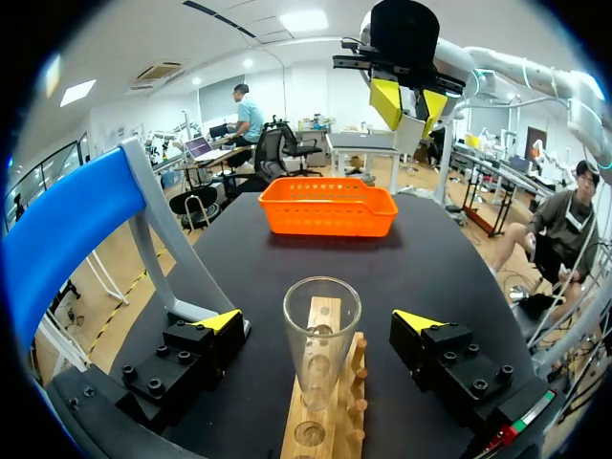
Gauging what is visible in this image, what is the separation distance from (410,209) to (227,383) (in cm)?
59.0

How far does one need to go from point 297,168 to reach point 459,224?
8.605 feet

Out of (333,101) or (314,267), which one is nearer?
(314,267)

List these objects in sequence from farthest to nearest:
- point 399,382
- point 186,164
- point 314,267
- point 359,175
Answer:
point 359,175
point 186,164
point 314,267
point 399,382

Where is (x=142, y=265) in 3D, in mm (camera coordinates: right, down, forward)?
(-1816, 277, 1531)

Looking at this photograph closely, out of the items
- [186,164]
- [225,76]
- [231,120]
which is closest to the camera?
[186,164]

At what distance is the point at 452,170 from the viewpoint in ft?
12.612

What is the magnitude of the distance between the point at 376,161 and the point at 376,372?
15.065ft

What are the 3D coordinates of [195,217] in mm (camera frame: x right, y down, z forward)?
(-783, -139, 1155)

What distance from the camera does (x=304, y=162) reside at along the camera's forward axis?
3145mm

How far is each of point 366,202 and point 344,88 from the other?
189.03 inches

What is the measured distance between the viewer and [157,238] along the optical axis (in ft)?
6.413

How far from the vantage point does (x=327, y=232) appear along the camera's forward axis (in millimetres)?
442

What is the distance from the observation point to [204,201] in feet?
3.496

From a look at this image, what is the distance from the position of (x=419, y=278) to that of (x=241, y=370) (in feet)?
1.051

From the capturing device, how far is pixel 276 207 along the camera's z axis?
40.9 centimetres

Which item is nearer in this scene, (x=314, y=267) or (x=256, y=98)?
(x=314, y=267)

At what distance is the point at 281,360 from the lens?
222mm

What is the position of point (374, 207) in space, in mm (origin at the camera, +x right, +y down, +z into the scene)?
(155, -82, 517)

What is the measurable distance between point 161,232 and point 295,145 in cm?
279.1

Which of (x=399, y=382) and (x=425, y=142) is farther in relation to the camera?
(x=425, y=142)

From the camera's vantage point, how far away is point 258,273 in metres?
0.355

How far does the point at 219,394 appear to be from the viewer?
6.82 inches
